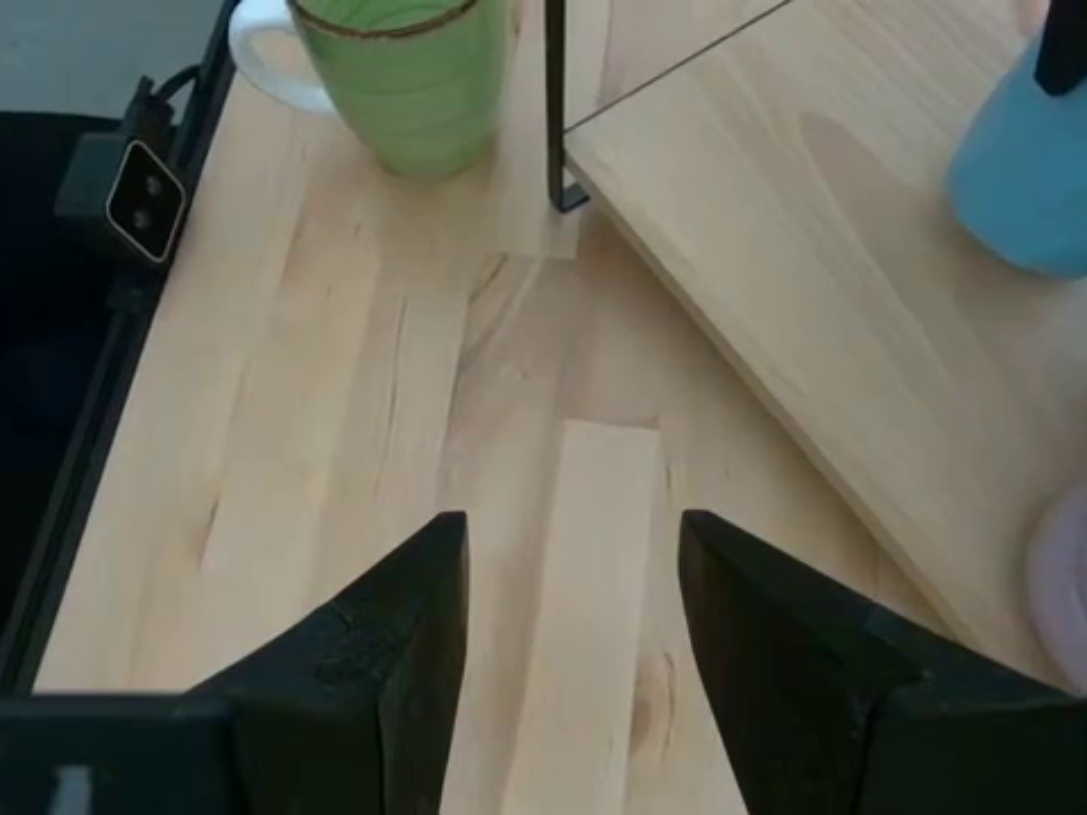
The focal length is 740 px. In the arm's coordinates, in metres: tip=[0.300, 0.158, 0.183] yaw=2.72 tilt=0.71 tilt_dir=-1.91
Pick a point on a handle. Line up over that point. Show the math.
Handle: at (270, 80)
Where the gripper would land: (573, 626)
Error right in the picture ≈ -0.130 m
Error up in the picture ≈ 0.232 m
Picture right, in the arm's axes = (cos(yaw), sin(yaw)) = (cos(2.72), sin(2.72)) = (-0.912, 0.409)
Picture up, in the arm's axes = (-sin(yaw), cos(yaw)) = (-0.409, -0.912)
Move = error right · picture right + error up · picture up = -0.130 · (-0.912, 0.409) + 0.232 · (-0.409, -0.912) = (0.024, -0.265) m
Goal = tip + move = (0.300, 0.158) + (0.024, -0.265) = (0.324, -0.107) m
Distance to move = √(0.024² + (-0.265)²) = 0.266 m
Lined up already (within 0.02 m)? 0.266 ≥ 0.02, so no
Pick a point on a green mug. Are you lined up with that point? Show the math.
Green mug: at (406, 55)
Where the gripper would land: (573, 626)
Error right in the picture ≈ -0.059 m
Error up in the picture ≈ 0.200 m
Picture right, in the arm's axes = (cos(yaw), sin(yaw)) = (cos(2.72), sin(2.72)) = (-0.912, 0.409)
Picture up, in the arm's axes = (-sin(yaw), cos(yaw)) = (-0.409, -0.912)
Move = error right · picture right + error up · picture up = -0.059 · (-0.912, 0.409) + 0.200 · (-0.409, -0.912) = (-0.028, -0.207) m
Goal = tip + move = (0.300, 0.158) + (-0.028, -0.207) = (0.272, -0.049) m
Distance to move = √((-0.028)² + (-0.207)²) = 0.209 m
Lined up (within 0.02 m)? 0.209 ≥ 0.02, so no
